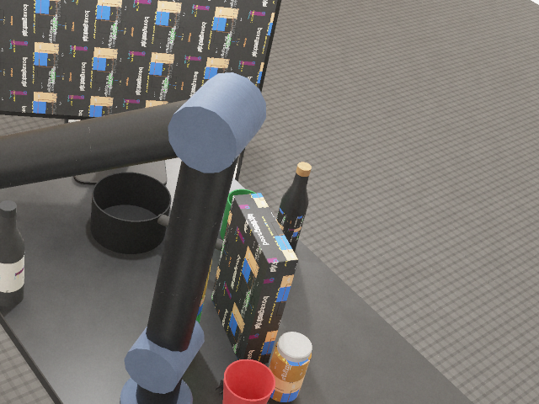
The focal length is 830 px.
1. What depth would a depth sensor at the camera report for the jar at column 290, row 365?
(a) 3 feet (b) 5 feet
b
2. Tell me how far into the scene the pot at column 130, row 205 sits, measured from the camera.
(a) 6 feet (b) 38 feet (c) 21 feet (d) 11 feet
a
3. Report the point-to-point distance between the bottle at column 295, row 205 and the box at column 253, row 278.
(a) 1 foot (b) 2 feet (c) 5 feet
a
4. Give me the depth of the bottle at column 295, row 205.
(a) 6 feet (b) 20 feet (c) 3 feet (d) 11 feet
a
5. What distance is the box at column 253, row 278 from the camera at?
(a) 5 feet (b) 2 feet
a
6. Ranking the surface at column 55, row 209 and the surface at column 291, row 348 by distance from the camera, which comes out farther?
(a) the surface at column 291, row 348 (b) the surface at column 55, row 209
b
